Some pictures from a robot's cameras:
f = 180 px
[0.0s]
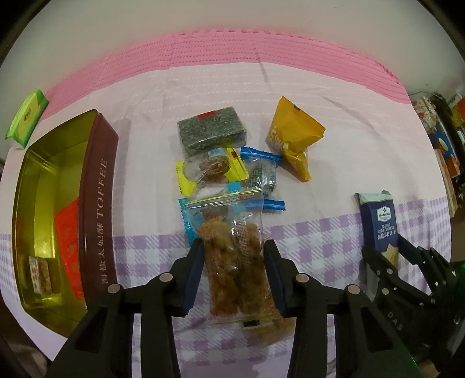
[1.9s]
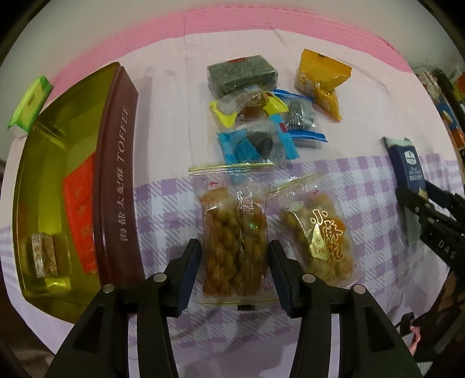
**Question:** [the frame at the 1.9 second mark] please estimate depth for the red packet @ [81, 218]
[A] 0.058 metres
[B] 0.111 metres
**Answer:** B

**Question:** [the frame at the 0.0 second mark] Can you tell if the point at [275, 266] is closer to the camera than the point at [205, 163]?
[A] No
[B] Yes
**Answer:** B

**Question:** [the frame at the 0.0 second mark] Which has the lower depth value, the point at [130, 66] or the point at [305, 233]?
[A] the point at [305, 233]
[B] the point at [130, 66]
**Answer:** A

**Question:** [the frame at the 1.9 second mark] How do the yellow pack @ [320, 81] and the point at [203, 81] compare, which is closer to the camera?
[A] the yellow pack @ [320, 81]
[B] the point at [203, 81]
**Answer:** A

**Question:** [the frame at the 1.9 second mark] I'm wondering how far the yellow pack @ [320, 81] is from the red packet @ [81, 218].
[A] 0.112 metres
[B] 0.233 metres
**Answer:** B

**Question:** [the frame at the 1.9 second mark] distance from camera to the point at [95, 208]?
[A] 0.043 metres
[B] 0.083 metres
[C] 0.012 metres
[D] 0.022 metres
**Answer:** B

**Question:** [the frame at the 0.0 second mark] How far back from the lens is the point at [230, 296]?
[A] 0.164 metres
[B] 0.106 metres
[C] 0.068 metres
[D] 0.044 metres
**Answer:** B

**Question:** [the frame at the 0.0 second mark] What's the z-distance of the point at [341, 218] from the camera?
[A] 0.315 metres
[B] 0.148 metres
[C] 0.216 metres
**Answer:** B

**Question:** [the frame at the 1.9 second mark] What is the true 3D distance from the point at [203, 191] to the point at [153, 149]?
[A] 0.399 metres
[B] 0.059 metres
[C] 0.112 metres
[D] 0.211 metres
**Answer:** B

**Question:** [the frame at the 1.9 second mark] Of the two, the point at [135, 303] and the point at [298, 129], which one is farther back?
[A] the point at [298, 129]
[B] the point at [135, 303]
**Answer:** A

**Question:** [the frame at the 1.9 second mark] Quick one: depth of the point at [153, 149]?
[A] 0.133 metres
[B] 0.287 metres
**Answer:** A

